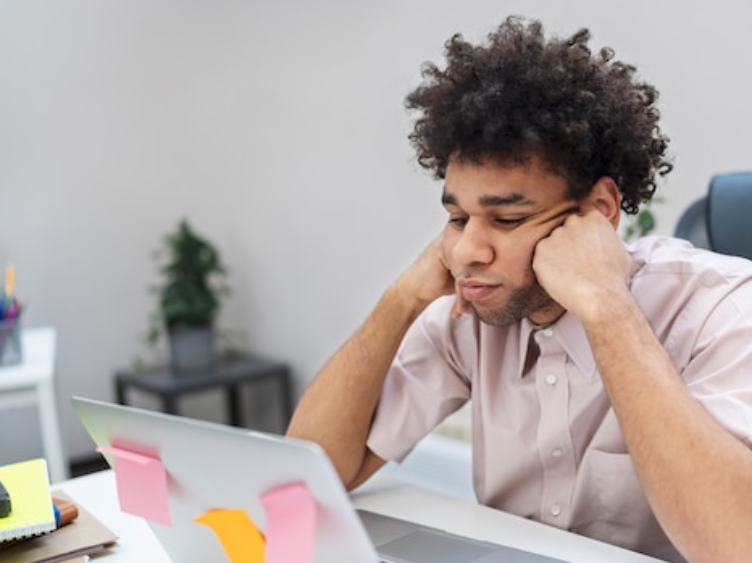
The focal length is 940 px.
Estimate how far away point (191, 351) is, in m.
3.209
